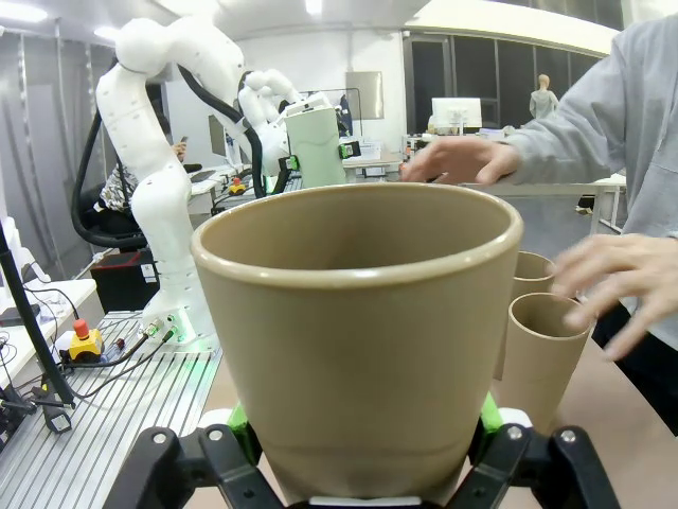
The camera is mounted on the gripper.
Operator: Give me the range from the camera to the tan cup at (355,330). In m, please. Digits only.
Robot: 0.07
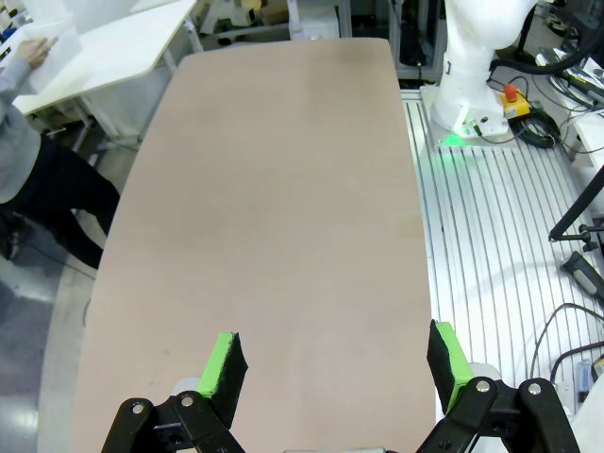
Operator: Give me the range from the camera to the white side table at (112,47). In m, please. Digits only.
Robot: 1.11
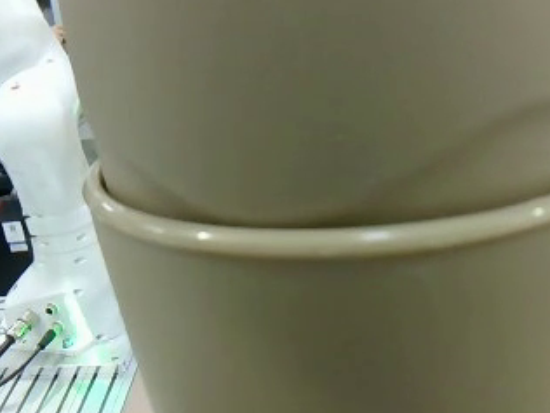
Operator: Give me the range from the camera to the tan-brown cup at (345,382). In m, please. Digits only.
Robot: 0.07
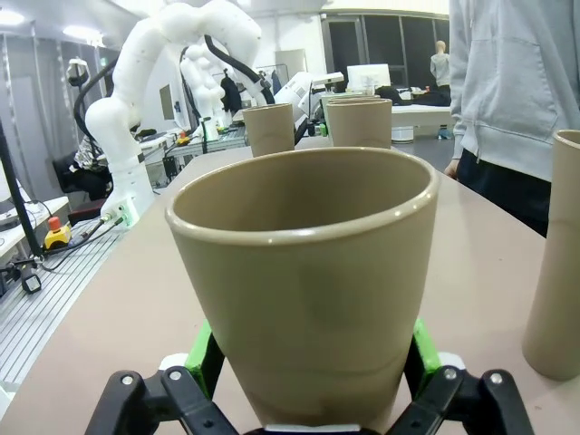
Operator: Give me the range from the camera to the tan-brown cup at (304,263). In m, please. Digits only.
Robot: 0.07
